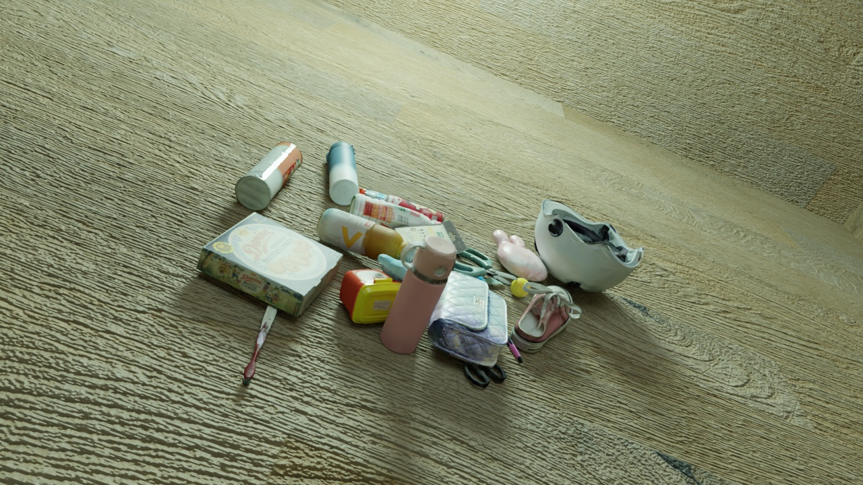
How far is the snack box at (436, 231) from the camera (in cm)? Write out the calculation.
Edges: (399, 256), (465, 243)
Physical size parallel to the image plane ≈ 13.4 cm
Size in the image = sqrt((465 - 399)^2 + (256 - 243)^2) = 67 px
Focal length ≈ 620 px
Distance = focal length * physical size / size in the image = 620 * 13.4 / 67 = 124.0 cm
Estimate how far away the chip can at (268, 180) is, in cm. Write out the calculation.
Edges: (241, 204), (297, 148)
Physical size parallel to the image plane ≈ 16.3 cm
Size in the image = sqrt((297 - 241)^2 + (204 - 148)^2) = 79 px
Distance = focal length * physical size / size in the image = 620 * 16.3 / 79 = 127.9 cm
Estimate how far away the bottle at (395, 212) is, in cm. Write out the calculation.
Edges: (353, 198), (437, 224)
Physical size parallel to the image plane ≈ 18.4 cm
Size in the image = sqrt((437 - 353)^2 + (224 - 198)^2) = 88 px
Distance = focal length * physical size / size in the image = 620 * 18.4 / 88 = 129.6 cm
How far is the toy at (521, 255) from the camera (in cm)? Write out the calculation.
Edges: (493, 231), (541, 282)
Physical size parallel to the image plane ≈ 15.6 cm
Size in the image = sqrt((541 - 493)^2 + (282 - 231)^2) = 70 px
Distance = focal length * physical size / size in the image = 620 * 15.6 / 70 = 138.2 cm
